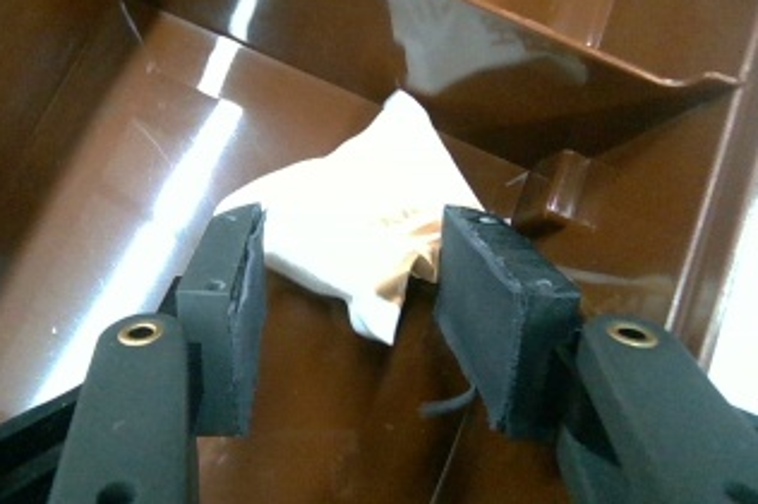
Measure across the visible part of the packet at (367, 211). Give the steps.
Physical span ~ 4.2 cm
Edge pixels: (298, 282), (440, 139)
Apparent span = sqrt((440 - 298)**2 + (282 - 139)**2) = 202 px
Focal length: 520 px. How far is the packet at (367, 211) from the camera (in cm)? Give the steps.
Depth = focal length * physical span / apparent span = 520 * 4.2 / 202 = 10.8 cm
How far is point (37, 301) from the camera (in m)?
0.121
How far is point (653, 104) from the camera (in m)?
0.088
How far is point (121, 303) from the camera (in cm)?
12.1
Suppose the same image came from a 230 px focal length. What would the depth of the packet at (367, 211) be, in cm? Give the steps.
Depth = focal length * physical span / apparent span = 230 * 4.2 / 202 = 4.8 cm
